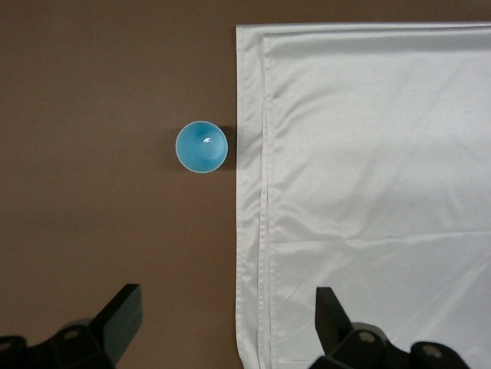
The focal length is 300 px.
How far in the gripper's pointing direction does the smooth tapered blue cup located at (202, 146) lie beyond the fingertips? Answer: 363 mm
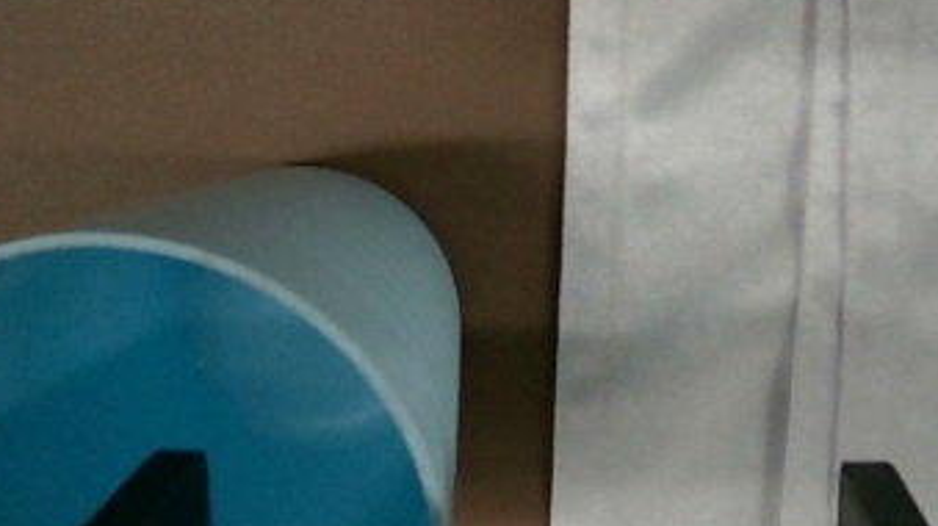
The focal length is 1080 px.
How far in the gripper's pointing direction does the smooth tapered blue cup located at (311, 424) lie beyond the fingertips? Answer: 44 mm
